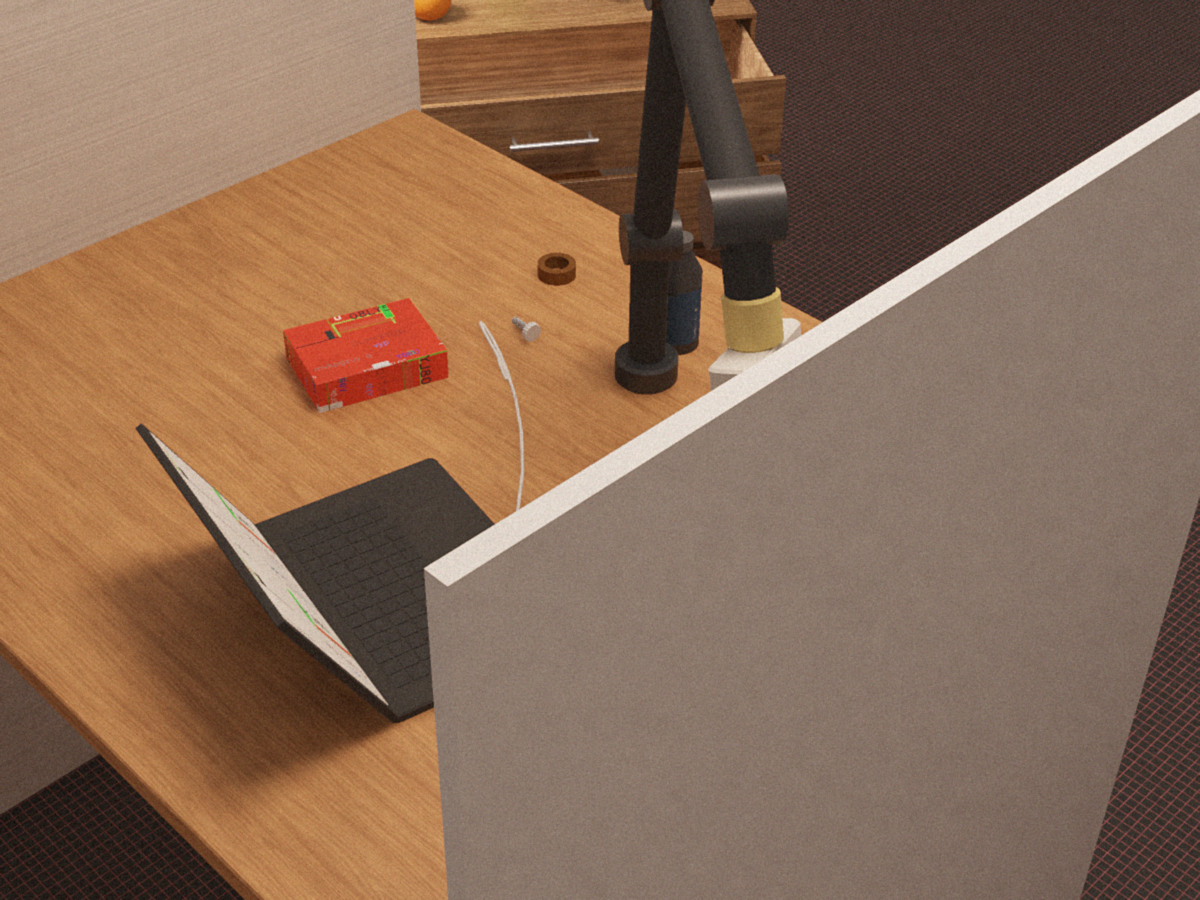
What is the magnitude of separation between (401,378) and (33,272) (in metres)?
0.561

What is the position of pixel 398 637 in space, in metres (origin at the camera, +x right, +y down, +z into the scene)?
(-0.199, 0.185, 1.694)

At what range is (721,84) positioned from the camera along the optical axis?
150.9cm

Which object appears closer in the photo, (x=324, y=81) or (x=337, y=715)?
(x=337, y=715)

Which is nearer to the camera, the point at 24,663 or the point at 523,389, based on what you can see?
the point at 24,663

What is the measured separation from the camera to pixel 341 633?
1.699m

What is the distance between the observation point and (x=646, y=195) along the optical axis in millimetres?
1862

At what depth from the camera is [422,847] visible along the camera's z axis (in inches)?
59.44

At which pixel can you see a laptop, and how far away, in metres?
(347, 570), 1.771 metres

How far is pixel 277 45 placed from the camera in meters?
2.353

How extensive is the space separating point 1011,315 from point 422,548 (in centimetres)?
73.0

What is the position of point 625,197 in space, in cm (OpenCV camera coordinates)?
(4.4, -43.8, 297.8)

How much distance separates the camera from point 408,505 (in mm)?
1853

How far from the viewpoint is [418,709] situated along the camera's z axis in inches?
64.00

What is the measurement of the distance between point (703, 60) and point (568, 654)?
674 mm

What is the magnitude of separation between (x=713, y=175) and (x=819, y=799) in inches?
21.26

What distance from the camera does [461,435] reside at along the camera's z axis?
1.969 metres

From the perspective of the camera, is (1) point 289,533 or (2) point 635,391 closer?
(1) point 289,533
